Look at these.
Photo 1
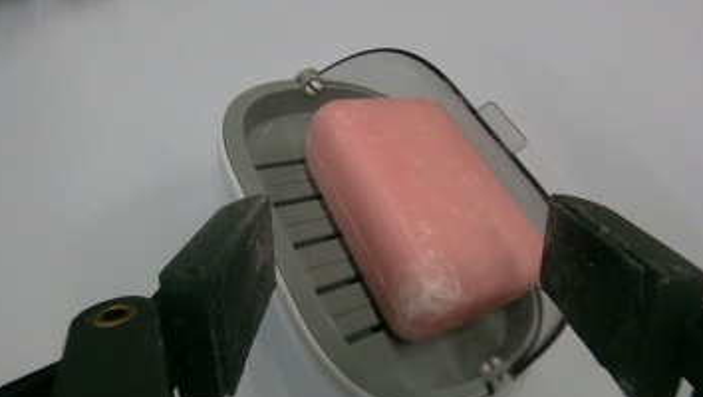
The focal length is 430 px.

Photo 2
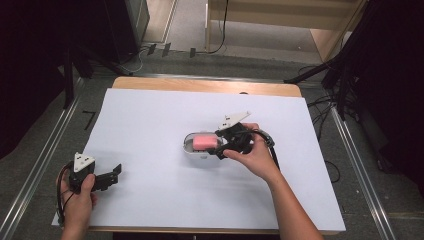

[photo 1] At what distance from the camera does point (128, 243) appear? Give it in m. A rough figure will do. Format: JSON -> {"estimate_m": 0.20}
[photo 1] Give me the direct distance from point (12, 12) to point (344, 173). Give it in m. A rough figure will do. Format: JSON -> {"estimate_m": 0.29}
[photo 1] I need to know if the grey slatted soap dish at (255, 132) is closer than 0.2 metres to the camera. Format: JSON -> {"estimate": true}
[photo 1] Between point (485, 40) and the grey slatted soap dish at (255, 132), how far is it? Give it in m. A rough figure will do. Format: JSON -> {"estimate_m": 0.15}
